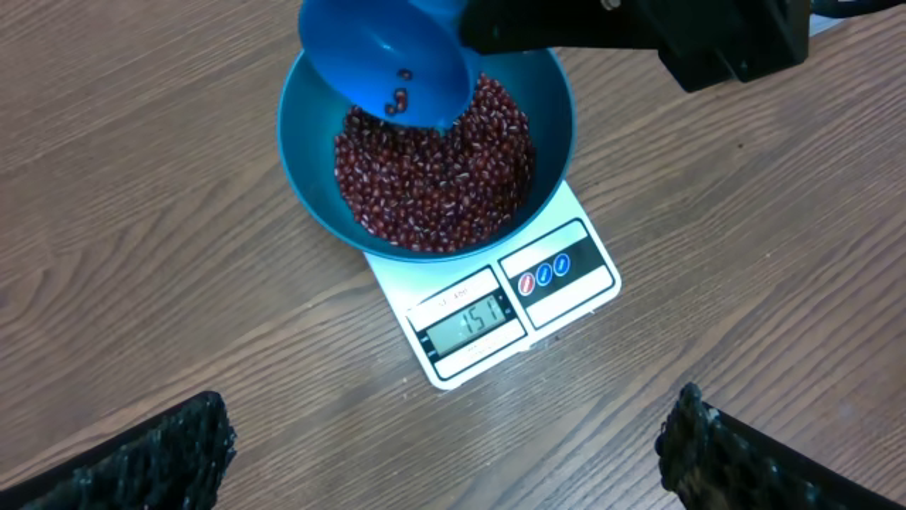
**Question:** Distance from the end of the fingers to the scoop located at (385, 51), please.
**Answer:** 19.5 centimeters

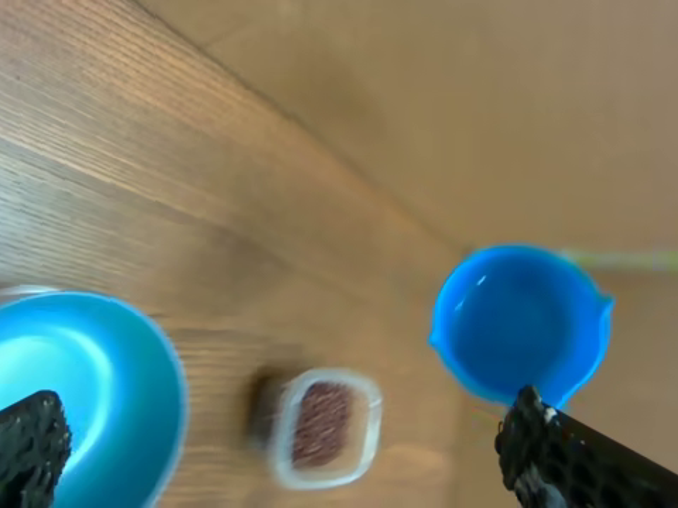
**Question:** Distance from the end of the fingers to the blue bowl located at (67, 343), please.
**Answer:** 28.2 centimeters

